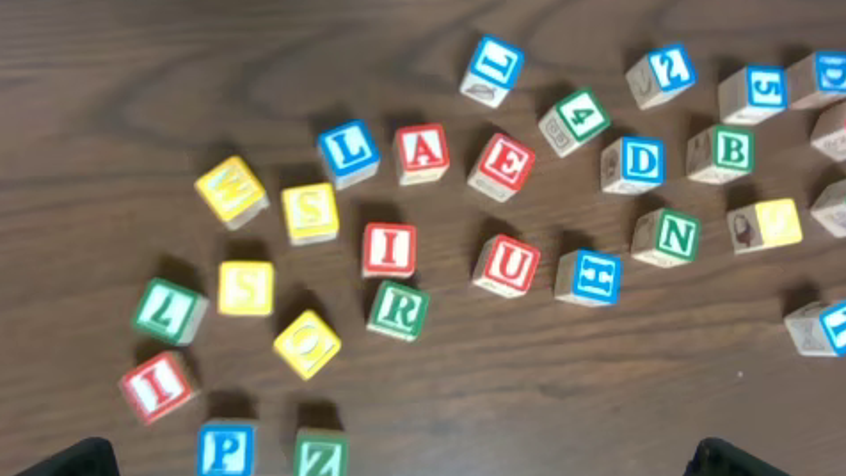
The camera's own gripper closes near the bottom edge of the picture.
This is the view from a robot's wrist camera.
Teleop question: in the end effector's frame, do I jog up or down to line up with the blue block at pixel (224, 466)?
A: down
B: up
A
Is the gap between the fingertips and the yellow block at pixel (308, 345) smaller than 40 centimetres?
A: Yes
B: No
A
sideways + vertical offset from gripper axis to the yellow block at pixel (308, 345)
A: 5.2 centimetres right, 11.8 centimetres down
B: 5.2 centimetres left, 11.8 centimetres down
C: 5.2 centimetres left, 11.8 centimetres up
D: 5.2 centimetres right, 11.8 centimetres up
B
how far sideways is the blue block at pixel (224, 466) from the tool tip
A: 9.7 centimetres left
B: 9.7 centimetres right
A
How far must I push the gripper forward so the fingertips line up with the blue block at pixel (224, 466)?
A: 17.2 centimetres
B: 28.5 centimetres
A
